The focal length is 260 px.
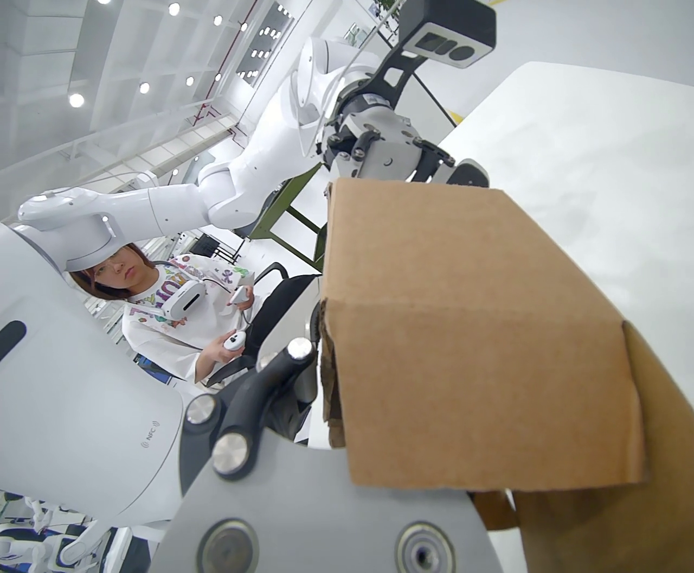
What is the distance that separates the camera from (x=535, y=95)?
366mm

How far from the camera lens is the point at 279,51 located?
5.501 meters

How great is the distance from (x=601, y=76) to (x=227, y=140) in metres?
7.428

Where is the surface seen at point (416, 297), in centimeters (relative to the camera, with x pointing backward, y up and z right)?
(-6.5, -0.6, 1.9)

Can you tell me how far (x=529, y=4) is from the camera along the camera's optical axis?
1614 millimetres

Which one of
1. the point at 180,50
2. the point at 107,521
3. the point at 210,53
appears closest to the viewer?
the point at 107,521

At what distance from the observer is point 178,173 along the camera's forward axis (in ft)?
19.427

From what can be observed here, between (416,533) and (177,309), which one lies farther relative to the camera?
(177,309)

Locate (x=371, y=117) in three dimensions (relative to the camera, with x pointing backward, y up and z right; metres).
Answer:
(-0.233, 0.142, 0.028)

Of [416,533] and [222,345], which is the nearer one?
[416,533]

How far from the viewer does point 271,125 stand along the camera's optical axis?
1.168 feet

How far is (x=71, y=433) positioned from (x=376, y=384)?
458 millimetres

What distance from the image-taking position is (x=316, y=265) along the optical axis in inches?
45.94

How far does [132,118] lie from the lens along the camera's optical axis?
15.975 ft

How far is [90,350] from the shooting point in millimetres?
339

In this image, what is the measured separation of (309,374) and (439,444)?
4.0 centimetres

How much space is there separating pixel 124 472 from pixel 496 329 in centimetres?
50.9

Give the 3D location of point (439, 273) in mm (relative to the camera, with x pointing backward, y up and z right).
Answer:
(-73, 0, 28)

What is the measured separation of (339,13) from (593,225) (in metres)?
6.662

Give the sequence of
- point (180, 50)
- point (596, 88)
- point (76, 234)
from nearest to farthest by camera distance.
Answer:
point (596, 88) → point (76, 234) → point (180, 50)

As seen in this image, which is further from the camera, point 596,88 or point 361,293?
point 596,88

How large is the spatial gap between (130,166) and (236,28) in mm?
3860

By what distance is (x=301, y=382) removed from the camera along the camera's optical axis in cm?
7.8
